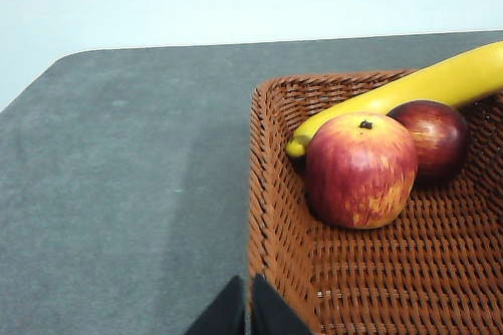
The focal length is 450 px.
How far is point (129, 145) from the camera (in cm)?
43.6
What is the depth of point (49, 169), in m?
0.405
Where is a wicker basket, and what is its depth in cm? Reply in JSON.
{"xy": [440, 299], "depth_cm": 25.6}
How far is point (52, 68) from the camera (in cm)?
65.5
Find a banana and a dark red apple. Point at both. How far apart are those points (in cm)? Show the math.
Banana: at (480, 72), depth ≈ 33.3 cm
Dark red apple: at (359, 155), depth ≈ 27.0 cm
Offset in the image plane ≈ 12.1 cm
Depth offset = 33.3 - 27.0 = 6.3 cm
Straight-line distance = √(offset in the image plane² + depth offset²) = √(12.1² + 6.3²) = 13.6 cm
